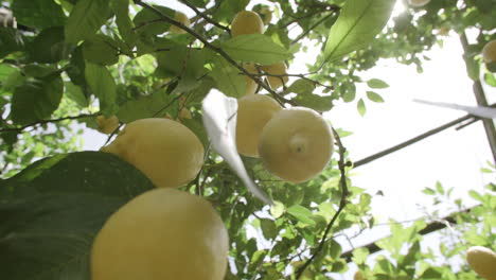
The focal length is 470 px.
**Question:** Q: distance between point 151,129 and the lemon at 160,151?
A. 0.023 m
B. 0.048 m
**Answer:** A

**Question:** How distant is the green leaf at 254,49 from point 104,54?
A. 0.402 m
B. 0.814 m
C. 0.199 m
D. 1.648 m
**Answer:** C

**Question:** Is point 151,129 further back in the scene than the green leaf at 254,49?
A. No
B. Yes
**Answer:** A

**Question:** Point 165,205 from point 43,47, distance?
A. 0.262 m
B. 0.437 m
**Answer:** B

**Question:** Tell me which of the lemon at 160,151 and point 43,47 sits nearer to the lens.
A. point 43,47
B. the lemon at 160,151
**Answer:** B

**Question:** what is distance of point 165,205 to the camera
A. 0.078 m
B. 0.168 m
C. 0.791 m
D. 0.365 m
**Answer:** D

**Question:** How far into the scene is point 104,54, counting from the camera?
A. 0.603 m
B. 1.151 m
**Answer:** A

